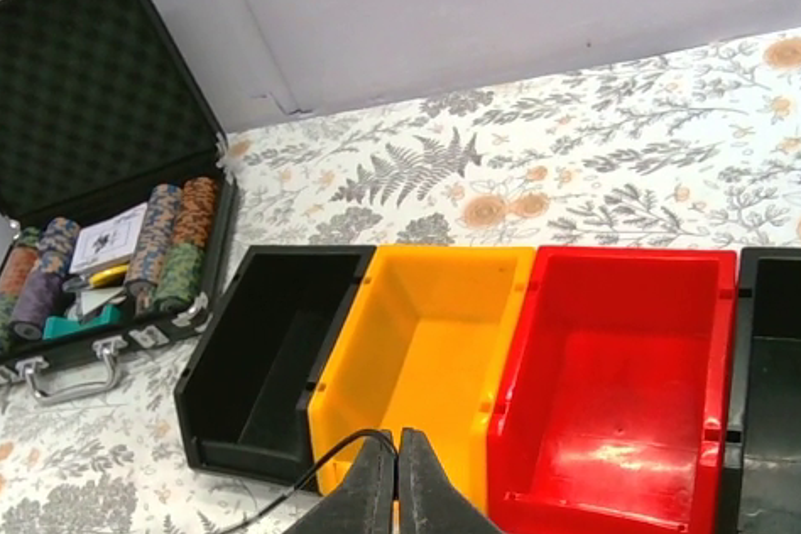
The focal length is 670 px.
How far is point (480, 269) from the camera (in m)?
0.46
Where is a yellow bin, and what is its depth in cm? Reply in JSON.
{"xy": [416, 362], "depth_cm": 51.5}
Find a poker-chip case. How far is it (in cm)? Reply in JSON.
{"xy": [59, 93], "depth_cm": 68.4}
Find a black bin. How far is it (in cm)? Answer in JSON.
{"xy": [244, 389], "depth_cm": 54.0}
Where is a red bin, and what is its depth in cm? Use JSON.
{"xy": [604, 438], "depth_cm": 43.2}
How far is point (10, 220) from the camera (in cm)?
77.9
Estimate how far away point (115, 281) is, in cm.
67.9
